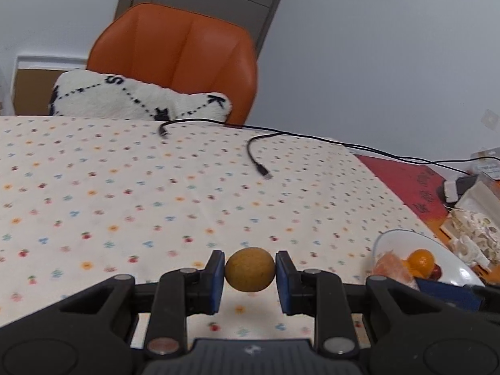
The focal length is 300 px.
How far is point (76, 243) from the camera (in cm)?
20.4
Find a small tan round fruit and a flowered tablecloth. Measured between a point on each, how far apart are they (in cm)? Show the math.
Small tan round fruit: pixel (249, 270), depth ≈ 14.5 cm
Flowered tablecloth: pixel (92, 200), depth ≈ 25.0 cm
Offset in the image plane ≈ 14.9 cm
Depth offset = 25.0 - 14.5 = 10.5 cm
Straight-line distance = √(offset in the image plane² + depth offset²) = √(14.9² + 10.5²) = 18.2 cm
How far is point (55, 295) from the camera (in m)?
0.161
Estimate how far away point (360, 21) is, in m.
1.099
